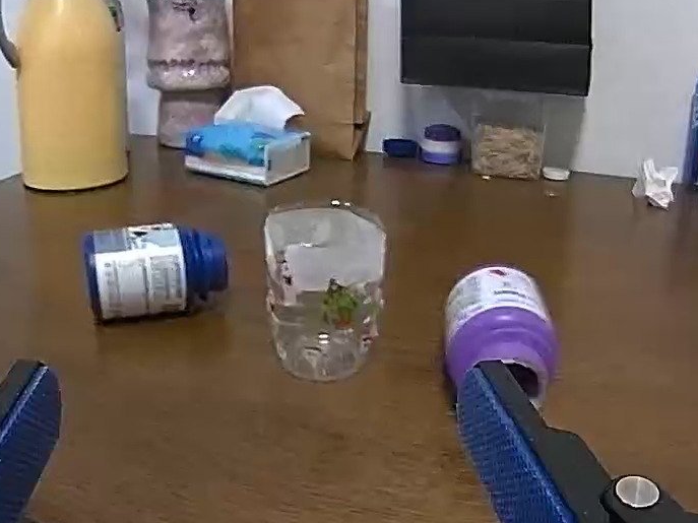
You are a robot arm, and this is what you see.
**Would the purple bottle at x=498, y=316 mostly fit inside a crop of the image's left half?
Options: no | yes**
no

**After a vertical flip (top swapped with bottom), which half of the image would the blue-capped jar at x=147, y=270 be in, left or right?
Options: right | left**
left

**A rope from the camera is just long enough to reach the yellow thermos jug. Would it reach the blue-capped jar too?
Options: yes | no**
yes

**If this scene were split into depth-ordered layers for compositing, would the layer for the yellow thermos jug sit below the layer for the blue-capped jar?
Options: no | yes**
yes

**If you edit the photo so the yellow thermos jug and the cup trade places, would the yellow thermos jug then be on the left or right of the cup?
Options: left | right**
right

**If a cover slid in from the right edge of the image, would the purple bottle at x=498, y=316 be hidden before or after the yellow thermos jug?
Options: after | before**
before

